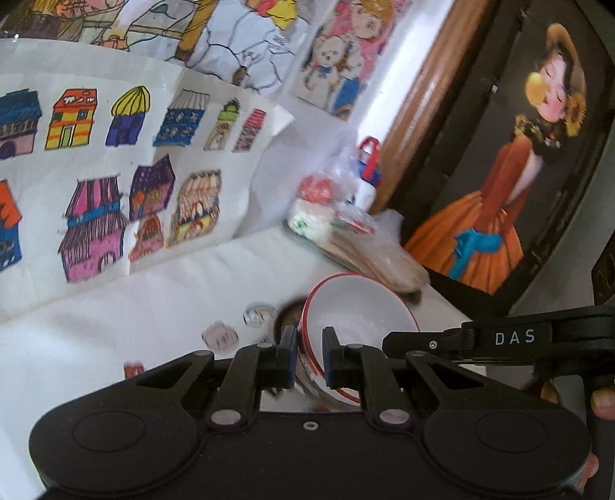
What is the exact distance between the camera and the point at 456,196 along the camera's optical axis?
0.86 meters

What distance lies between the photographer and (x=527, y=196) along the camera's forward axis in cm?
87.2

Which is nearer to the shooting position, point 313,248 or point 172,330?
point 172,330

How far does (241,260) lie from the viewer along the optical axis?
16.06 inches

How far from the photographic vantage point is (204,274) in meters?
0.35

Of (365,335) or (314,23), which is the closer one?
(365,335)

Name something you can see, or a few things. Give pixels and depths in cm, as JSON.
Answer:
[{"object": "white table", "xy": [135, 331], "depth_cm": 23.3}]

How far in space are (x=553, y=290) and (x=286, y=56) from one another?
5.116 ft

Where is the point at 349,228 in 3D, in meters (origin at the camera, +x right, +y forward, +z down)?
(0.072, 0.512, -0.066)

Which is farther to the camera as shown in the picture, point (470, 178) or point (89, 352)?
point (470, 178)

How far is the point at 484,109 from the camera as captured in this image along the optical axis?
69.1 centimetres

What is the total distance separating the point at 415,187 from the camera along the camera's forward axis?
0.83 metres

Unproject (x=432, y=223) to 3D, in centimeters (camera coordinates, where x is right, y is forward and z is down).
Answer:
(42.0, 91.1, -14.2)

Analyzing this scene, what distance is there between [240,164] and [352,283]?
0.26 metres

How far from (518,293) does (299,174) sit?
156.4 cm

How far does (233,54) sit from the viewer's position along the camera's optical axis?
228mm

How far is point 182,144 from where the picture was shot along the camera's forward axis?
0.26 meters

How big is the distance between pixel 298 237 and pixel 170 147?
1.029ft
